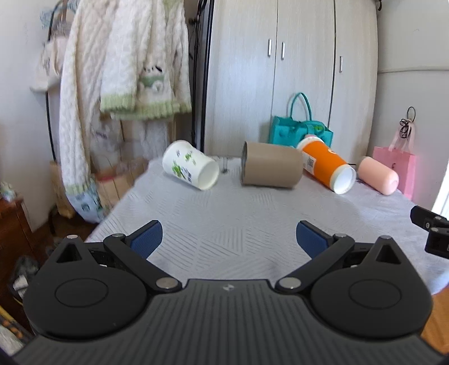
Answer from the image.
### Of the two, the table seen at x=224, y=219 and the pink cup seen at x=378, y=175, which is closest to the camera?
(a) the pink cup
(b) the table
(b) the table

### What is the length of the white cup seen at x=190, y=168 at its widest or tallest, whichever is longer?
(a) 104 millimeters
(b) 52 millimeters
(a) 104 millimeters

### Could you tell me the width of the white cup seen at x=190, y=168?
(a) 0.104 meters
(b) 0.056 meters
(b) 0.056 meters

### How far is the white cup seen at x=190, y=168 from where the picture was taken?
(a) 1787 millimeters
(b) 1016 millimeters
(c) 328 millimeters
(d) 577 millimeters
(c) 328 millimeters

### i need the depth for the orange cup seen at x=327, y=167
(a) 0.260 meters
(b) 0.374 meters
(b) 0.374 meters

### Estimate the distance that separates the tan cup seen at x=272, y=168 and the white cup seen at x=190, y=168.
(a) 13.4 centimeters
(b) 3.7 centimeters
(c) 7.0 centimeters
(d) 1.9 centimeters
(a) 13.4 centimeters

